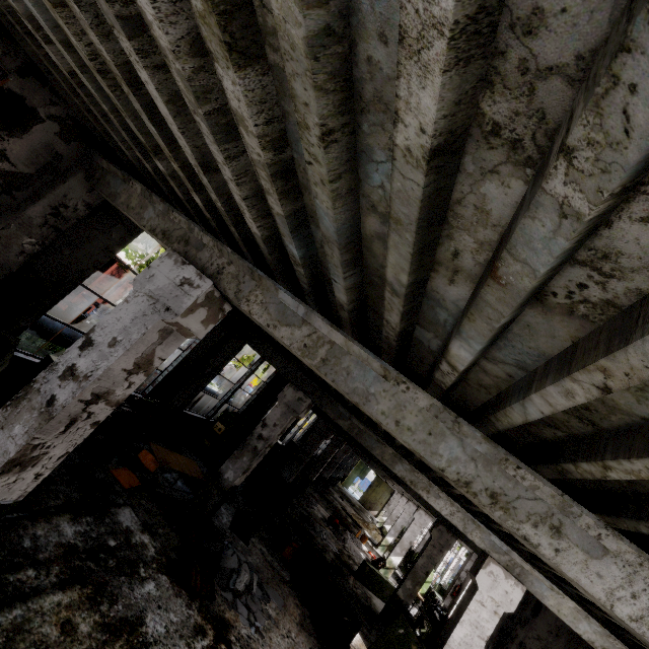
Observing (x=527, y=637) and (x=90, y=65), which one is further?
(x=527, y=637)

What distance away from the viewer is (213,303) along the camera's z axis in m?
3.65

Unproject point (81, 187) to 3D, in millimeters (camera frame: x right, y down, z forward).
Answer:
(-3596, -2034, 4805)

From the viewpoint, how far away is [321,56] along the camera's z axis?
1.18 meters

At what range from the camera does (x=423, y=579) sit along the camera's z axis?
1164cm

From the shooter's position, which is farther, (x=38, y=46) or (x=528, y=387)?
(x=38, y=46)

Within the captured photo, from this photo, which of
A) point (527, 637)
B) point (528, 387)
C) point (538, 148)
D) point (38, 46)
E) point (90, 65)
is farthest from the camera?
point (527, 637)

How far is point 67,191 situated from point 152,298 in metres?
2.78

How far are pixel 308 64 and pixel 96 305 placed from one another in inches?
422

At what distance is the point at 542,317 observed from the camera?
159cm

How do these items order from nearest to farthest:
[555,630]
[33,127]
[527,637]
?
[33,127], [555,630], [527,637]

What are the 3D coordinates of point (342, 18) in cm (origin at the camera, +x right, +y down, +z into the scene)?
(6, -106, 112)

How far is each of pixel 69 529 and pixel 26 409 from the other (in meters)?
3.01

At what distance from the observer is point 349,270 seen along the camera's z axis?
7.91 feet

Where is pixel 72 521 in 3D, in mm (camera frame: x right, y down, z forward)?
(-3916, 3065, 5043)

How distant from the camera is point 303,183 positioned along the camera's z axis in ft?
7.07

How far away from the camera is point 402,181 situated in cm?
131

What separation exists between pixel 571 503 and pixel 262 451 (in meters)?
7.49

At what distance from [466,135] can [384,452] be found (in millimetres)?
8009

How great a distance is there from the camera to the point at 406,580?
1170cm

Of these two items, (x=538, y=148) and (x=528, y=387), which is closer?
(x=538, y=148)

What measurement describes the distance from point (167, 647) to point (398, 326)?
5606 millimetres

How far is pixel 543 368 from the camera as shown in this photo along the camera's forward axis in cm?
184
